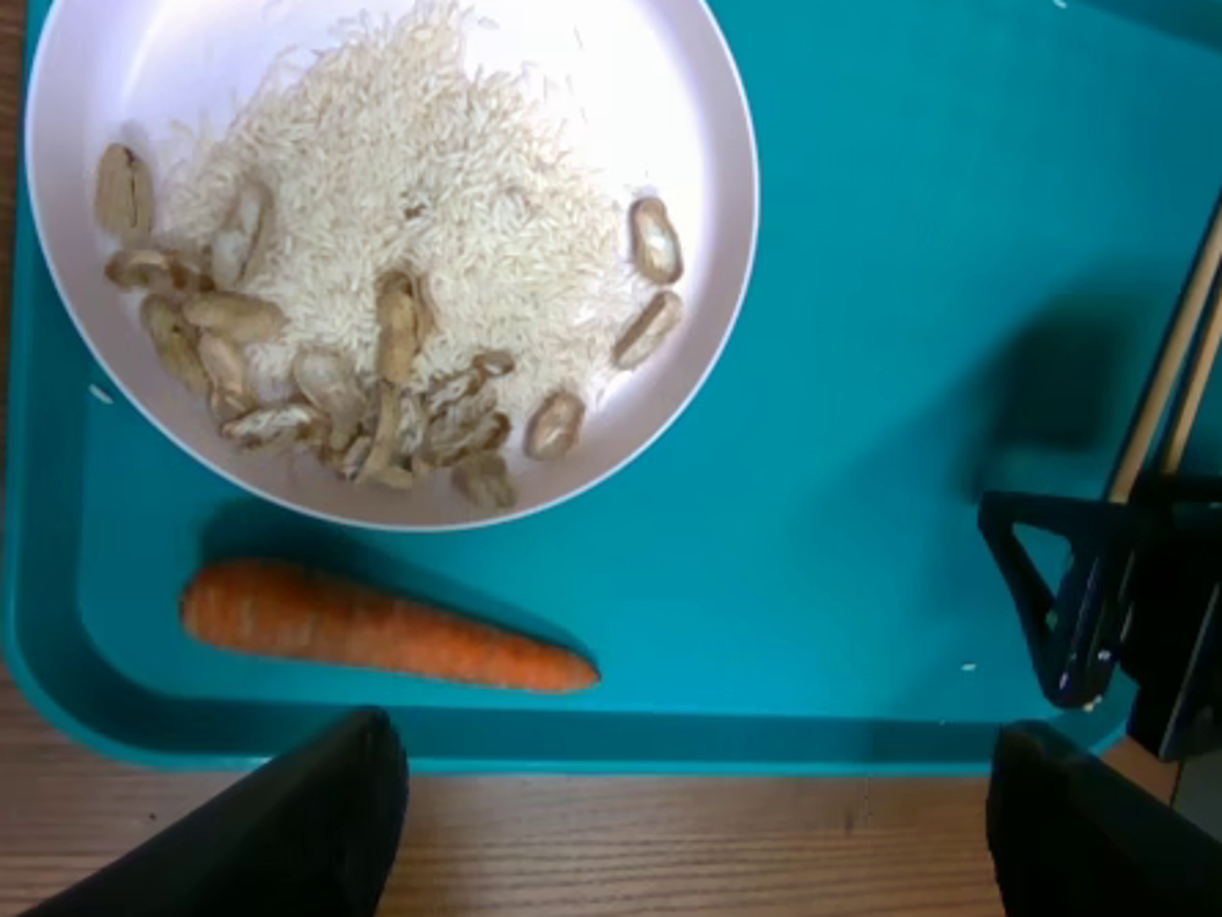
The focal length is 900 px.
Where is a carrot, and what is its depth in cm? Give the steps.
Location: (273, 610)
Endpoints: (185, 596), (563, 649)
Size in the image = √((563 - 185)² + (649 - 596)²) = 382 px
Physical size ≈ 11.3 cm
Depth = focal length × physical size / size in the image = 900 × 11.3 / 382 = 26.6 cm
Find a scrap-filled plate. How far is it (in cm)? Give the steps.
Location: (451, 91)
Endpoints: (39, 236), (756, 236)
Size in the image = 756 - 39 = 717 px
Physical size ≈ 18.5 cm
Depth = focal length × physical size / size in the image = 900 × 18.5 / 717 = 23.2 cm
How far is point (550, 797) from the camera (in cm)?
32.2
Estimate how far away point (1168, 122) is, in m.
0.322
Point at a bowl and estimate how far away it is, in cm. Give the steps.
Location: (177, 15)
Endpoints: (39, 236), (756, 236)
Size in the image = 756 - 39 = 717 px
Physical size ≈ 18.5 cm
Depth = focal length × physical size / size in the image = 900 × 18.5 / 717 = 23.2 cm
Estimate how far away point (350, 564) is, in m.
0.277
